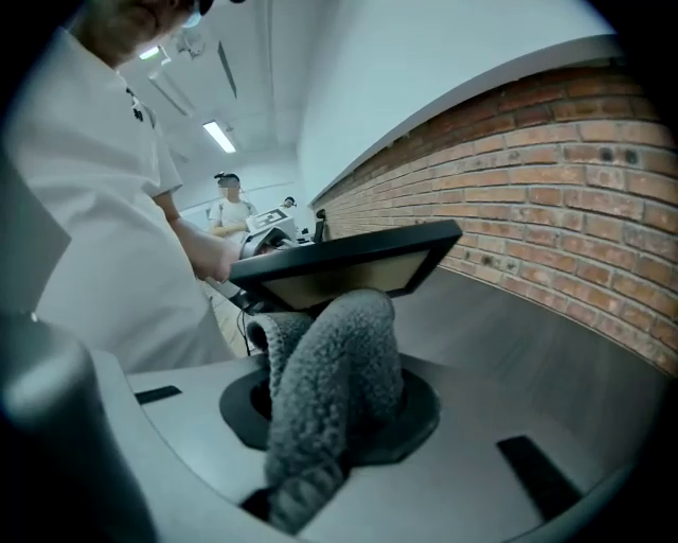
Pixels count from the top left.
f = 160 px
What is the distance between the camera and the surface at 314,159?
around 2.09 meters
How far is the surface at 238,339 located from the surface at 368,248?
around 2.05 meters
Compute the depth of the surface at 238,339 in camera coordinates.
around 1.57 meters
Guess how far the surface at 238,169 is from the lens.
around 3.30 meters
